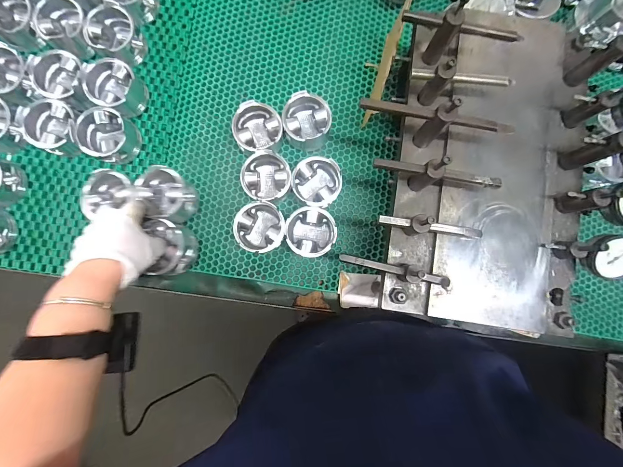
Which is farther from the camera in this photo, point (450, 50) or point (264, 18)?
point (264, 18)

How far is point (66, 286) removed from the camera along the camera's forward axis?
30.5cm

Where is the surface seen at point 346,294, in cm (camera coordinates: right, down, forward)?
(5.8, 10.1, 47.2)

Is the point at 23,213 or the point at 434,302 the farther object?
the point at 23,213

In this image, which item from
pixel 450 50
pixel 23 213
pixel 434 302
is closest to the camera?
pixel 434 302

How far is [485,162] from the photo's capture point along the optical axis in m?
0.378

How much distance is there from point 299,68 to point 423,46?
21.5 cm

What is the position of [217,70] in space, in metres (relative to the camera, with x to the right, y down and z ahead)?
(-0.167, -0.292, 0.506)

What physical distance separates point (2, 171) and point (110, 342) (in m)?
0.352

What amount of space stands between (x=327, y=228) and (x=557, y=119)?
13.89 inches

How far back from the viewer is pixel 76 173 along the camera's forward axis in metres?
0.485

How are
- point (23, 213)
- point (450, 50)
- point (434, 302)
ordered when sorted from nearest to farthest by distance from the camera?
point (434, 302), point (450, 50), point (23, 213)

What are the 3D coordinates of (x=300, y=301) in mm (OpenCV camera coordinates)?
(-18, 115, 480)

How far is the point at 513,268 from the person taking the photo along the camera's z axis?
0.366 metres

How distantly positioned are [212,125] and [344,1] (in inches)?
13.36

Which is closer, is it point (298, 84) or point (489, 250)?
point (489, 250)

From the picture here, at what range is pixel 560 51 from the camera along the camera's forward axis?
0.393 meters

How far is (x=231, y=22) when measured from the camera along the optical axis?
20.29 inches

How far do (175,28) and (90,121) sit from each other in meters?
0.224

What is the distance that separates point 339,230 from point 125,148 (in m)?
0.374

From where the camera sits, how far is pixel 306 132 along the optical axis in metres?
0.490

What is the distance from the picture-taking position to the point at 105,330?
0.315 metres

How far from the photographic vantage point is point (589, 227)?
1.744ft
